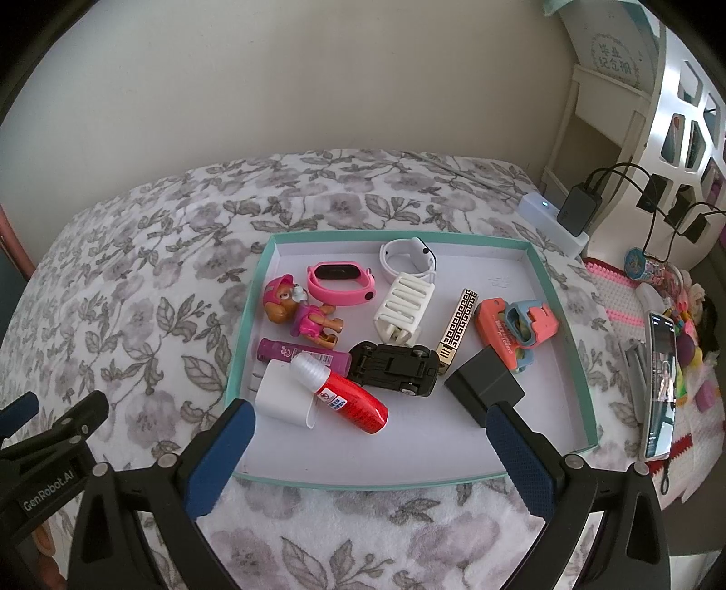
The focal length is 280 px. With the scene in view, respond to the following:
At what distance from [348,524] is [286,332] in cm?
16.8

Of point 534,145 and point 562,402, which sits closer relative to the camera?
point 562,402

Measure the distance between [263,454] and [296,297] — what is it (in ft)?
0.427

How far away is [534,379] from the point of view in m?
0.218

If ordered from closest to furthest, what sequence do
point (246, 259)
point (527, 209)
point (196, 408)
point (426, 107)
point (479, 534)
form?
point (479, 534)
point (196, 408)
point (246, 259)
point (527, 209)
point (426, 107)

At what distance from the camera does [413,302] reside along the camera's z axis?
20.4 cm

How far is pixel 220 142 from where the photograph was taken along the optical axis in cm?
44.1

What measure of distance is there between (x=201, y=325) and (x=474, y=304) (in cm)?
26.7

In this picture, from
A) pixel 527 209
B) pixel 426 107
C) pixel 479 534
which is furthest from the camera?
pixel 426 107

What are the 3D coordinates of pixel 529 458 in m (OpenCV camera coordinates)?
(0.050, 0.043, 0.068)

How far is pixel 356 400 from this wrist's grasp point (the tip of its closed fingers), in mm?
51

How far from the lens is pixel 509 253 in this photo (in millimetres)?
290

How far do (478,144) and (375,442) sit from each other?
57.0cm

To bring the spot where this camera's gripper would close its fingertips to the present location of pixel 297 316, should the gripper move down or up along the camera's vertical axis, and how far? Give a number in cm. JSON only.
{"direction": "up", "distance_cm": 3.9}

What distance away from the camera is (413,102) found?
1.325ft

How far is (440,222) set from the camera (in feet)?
1.091

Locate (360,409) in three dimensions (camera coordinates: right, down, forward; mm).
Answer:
(-5, 59, 178)

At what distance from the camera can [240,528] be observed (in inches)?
5.99

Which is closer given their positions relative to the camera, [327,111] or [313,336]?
[313,336]

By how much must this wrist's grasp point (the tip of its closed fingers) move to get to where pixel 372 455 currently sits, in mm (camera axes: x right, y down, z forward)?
(2, 63, 59)

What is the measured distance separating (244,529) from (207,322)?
0.654 ft

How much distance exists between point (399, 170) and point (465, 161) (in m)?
0.148

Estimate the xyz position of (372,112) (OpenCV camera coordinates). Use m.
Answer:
(0.009, -0.392, 0.423)

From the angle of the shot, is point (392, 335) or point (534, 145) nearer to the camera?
point (392, 335)

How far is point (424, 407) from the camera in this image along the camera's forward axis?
0.208 meters

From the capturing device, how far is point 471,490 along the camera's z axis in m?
0.172

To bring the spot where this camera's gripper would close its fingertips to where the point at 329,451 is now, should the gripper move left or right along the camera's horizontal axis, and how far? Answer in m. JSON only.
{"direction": "left", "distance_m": 0.030}
